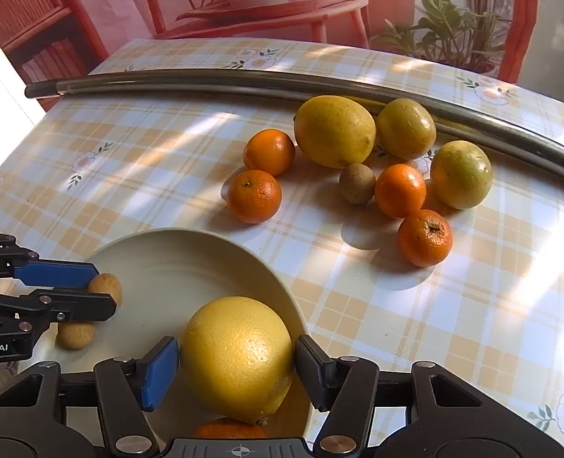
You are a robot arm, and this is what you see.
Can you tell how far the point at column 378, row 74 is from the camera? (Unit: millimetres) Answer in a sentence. Its depth is about 347 millimeters.
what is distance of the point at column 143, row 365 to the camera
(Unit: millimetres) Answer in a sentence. The depth is 95 millimeters.
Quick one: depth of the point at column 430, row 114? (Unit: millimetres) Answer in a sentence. The point at column 430, row 114 sits about 267 millimeters away.
